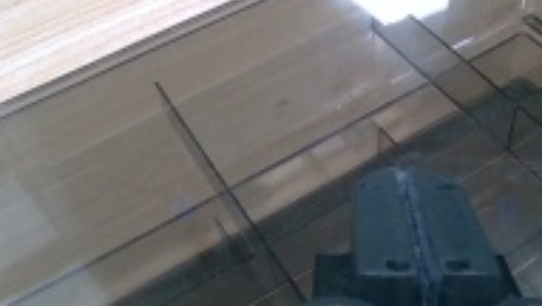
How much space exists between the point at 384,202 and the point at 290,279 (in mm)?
121

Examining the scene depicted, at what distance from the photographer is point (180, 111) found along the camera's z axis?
178 mm

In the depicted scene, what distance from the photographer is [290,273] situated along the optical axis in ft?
0.716

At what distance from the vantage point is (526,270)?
0.679 feet

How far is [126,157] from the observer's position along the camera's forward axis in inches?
7.07

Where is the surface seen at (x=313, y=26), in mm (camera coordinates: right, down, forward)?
(13, -37, 183)

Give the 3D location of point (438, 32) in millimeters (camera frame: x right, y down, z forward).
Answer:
(60, -43, 215)

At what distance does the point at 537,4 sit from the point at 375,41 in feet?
0.232

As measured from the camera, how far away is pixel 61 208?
179mm

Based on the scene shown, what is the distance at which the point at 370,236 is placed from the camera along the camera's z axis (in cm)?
8.8

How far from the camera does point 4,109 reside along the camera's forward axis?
15.4cm

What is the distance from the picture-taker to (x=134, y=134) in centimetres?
17.7

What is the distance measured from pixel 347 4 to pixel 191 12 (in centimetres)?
16.3

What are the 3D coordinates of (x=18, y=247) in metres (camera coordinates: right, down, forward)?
(-0.071, 0.027, 0.181)

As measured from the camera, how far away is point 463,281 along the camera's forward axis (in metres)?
0.076

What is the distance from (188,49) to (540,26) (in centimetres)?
14.0
